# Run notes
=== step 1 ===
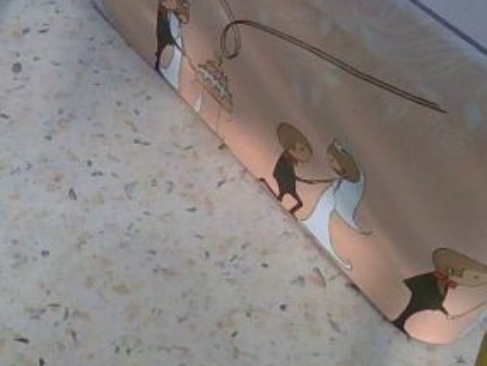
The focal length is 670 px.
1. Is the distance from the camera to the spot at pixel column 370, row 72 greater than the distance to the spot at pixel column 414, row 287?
no
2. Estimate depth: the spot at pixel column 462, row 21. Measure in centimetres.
13 cm
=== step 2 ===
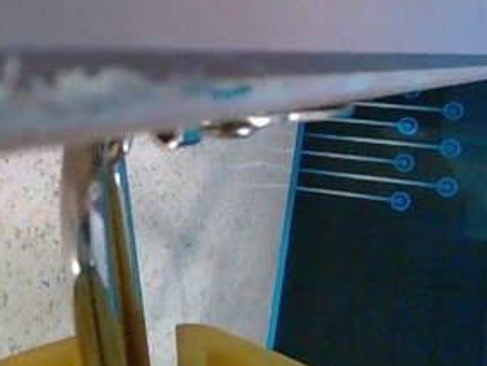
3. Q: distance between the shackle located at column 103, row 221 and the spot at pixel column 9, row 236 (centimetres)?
14 cm
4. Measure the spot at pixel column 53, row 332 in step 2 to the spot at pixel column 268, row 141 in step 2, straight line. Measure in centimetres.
31 cm
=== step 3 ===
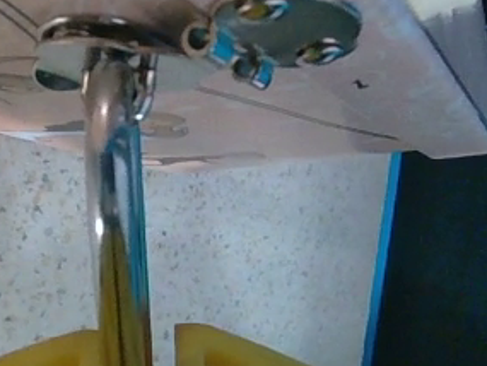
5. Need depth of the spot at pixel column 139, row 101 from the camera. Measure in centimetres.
7 cm
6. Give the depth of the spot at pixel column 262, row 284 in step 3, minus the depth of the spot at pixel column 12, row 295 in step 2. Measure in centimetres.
17 cm
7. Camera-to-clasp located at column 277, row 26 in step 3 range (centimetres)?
7 cm
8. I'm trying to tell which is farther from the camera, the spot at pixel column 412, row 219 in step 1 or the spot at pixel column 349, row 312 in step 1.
the spot at pixel column 349, row 312 in step 1
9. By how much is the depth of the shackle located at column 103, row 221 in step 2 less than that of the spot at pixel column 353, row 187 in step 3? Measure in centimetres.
44 cm
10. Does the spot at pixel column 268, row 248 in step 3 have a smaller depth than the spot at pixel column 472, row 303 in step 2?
yes
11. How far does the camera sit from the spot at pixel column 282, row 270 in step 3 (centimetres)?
40 cm
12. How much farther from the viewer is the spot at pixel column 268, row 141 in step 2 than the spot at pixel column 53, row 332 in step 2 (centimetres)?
28 cm
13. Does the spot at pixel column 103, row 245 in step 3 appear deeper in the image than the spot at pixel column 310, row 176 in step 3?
no
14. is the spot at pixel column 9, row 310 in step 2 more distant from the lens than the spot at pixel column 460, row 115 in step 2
no
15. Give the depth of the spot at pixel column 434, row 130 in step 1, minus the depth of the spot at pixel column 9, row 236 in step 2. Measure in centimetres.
-5 cm
